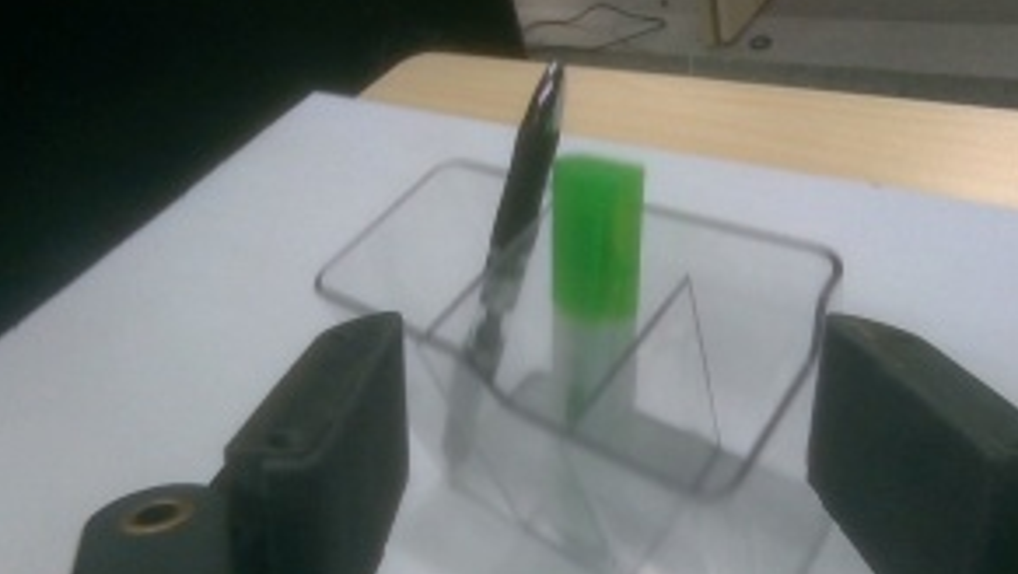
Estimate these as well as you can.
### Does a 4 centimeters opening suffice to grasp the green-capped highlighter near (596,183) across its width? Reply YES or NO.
YES

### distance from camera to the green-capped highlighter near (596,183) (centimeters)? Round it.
19 centimeters

